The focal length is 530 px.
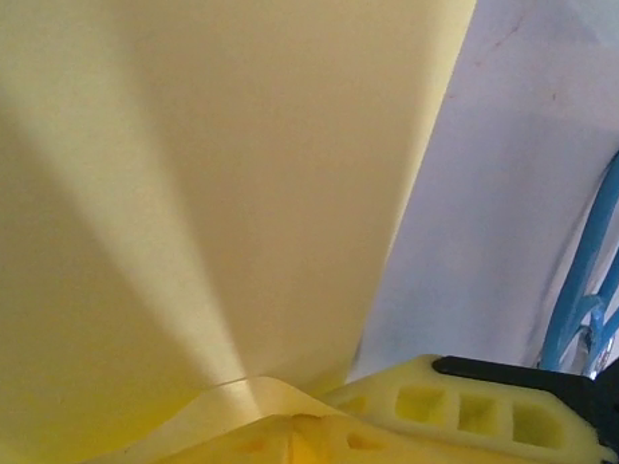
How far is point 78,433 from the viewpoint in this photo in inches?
3.09

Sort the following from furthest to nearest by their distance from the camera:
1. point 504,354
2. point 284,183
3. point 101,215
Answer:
1. point 504,354
2. point 284,183
3. point 101,215

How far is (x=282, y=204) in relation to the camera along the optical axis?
0.095 m

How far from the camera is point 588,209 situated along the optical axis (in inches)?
9.77

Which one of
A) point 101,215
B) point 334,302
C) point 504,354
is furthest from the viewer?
point 504,354

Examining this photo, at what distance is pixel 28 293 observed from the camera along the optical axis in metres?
0.066

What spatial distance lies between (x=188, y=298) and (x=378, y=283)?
0.057 metres

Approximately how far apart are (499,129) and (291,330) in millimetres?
86

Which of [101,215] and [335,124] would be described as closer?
[101,215]

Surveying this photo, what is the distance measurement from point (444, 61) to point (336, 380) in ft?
0.259

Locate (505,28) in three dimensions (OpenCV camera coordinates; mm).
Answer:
(49, -51, 133)

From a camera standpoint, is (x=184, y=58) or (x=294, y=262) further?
(x=294, y=262)

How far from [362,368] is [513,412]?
0.128 ft

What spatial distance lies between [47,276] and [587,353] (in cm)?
33.1

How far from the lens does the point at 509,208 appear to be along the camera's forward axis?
0.175m

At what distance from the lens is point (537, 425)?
11.4cm

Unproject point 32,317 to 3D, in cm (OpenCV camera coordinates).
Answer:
(-3.6, 1.1, 6.7)

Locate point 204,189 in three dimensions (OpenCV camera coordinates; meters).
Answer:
(-0.016, -0.007, 0.081)

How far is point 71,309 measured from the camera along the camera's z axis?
71 millimetres

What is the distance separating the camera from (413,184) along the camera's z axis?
0.126 m

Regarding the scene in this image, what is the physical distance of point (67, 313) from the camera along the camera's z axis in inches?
2.79

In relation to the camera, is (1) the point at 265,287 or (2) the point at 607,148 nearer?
(1) the point at 265,287

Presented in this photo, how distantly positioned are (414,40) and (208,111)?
52 millimetres
